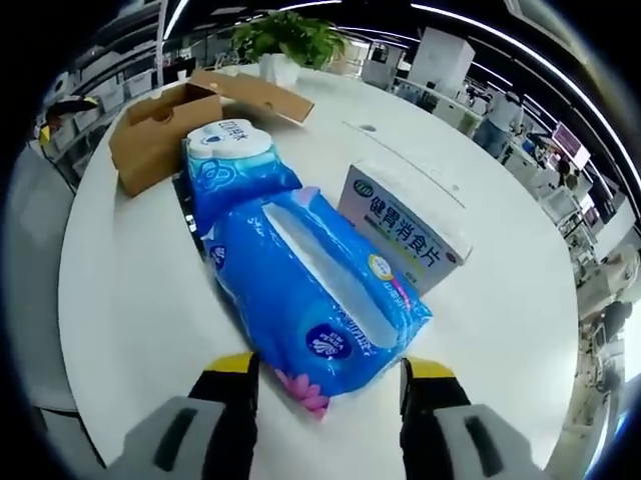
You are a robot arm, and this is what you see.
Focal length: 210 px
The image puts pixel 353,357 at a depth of 3.3 inches.
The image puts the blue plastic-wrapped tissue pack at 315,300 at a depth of 3.6 inches.
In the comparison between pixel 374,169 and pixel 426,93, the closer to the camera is pixel 374,169.
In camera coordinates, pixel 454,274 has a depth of 7.8 inches.
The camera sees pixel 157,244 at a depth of 6.1 inches.
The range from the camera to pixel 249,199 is 6.0 inches.
